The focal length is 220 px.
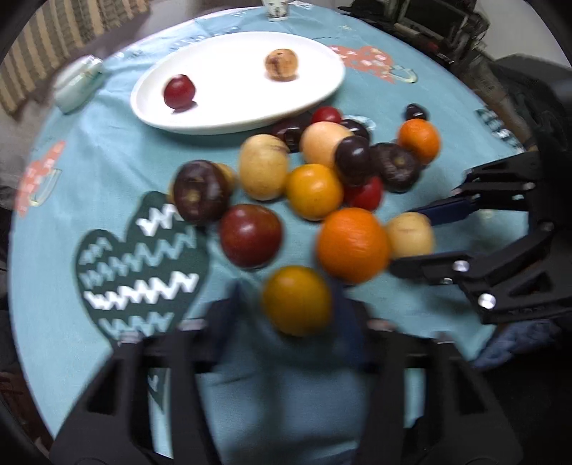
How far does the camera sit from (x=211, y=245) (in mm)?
143

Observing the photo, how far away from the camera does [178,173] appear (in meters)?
0.123

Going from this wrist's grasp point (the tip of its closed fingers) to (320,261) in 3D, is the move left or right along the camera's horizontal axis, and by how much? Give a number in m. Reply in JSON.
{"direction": "right", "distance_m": 0.020}

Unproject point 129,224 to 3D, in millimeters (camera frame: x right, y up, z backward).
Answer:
(-127, 2, -145)

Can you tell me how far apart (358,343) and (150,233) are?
15.4 cm

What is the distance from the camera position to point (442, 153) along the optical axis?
19.3 cm

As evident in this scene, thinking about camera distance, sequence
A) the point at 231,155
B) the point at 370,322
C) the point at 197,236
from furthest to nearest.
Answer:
the point at 231,155 → the point at 197,236 → the point at 370,322

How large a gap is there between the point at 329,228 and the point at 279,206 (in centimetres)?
4.8

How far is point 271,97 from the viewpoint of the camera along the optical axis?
20.5 centimetres

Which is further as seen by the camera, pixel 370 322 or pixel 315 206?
pixel 315 206

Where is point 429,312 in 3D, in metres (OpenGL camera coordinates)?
(0.104, -0.062, -0.126)

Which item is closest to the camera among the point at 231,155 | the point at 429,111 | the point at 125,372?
the point at 125,372

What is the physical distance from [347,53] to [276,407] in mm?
456

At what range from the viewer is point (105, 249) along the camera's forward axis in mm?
136

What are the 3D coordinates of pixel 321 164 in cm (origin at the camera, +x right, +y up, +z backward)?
(2.5, 4.4, -15.0)

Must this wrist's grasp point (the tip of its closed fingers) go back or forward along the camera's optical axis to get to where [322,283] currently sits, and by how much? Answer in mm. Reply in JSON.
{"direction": "back", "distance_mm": 21}

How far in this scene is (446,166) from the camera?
0.186 meters

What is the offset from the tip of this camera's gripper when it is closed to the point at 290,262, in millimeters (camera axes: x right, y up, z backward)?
(3, 12, -10)

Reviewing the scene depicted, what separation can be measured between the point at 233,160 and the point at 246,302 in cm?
11.3

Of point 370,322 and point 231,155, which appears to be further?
point 231,155

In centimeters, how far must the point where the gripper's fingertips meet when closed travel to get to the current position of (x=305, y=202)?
5.1

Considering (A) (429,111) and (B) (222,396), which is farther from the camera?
(A) (429,111)

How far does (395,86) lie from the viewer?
24.5 centimetres

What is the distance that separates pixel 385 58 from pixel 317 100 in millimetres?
280

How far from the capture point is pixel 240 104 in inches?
7.84

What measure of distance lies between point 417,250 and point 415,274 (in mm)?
16

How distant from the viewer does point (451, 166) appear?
18.6cm
